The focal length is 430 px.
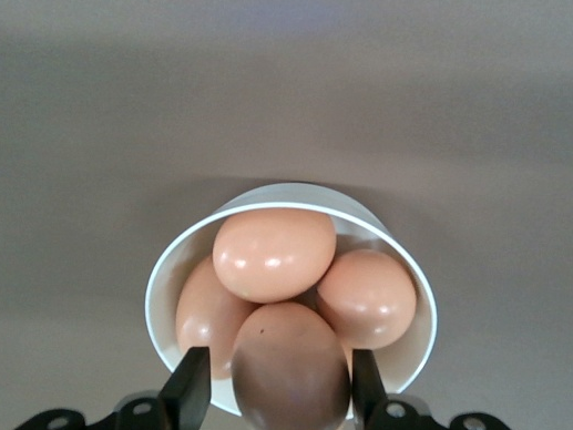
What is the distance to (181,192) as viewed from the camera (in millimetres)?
205

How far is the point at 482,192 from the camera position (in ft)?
0.619

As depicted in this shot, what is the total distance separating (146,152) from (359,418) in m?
0.142

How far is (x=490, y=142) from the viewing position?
0.178 meters

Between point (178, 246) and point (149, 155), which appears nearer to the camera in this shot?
point (178, 246)

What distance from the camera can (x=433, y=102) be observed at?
17.3cm

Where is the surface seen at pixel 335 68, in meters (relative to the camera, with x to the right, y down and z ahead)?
(0.020, -0.059, 0.172)

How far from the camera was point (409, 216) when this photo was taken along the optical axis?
19.8 cm

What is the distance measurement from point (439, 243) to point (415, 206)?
0.024 m

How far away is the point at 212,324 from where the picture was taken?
7.20 inches

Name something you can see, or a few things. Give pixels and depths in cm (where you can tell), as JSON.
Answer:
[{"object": "egg", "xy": [290, 372], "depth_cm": 14.0}, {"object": "bowl", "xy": [409, 268]}]

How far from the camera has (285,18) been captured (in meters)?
0.165

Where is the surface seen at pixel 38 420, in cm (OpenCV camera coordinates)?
(-6.3, 5.2, 11.2)

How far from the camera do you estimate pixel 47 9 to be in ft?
0.568

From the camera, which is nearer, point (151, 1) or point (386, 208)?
point (151, 1)

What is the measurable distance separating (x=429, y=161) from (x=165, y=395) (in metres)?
0.137

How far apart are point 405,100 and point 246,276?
0.096 m

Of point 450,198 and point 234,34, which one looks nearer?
point 234,34
